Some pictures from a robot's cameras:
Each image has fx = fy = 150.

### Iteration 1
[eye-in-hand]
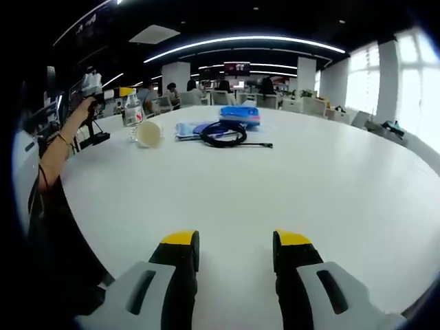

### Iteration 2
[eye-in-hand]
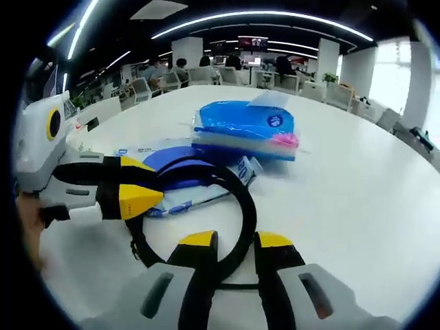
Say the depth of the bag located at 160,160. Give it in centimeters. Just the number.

18.7

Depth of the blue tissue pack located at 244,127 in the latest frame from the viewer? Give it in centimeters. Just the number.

17.7

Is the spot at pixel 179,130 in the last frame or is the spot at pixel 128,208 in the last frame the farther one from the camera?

spot at pixel 179,130 in the last frame

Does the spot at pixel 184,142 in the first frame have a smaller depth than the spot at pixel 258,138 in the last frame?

no

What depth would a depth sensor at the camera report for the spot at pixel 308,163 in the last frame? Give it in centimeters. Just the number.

21.3

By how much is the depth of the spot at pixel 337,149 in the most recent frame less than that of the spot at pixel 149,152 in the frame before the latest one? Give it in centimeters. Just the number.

7.4

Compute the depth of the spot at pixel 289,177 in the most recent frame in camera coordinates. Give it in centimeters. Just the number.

18.9

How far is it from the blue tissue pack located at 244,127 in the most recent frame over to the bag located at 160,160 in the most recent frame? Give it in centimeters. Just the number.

12.3

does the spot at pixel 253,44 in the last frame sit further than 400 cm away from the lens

no

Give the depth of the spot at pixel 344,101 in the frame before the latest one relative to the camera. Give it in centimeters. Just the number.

330.2

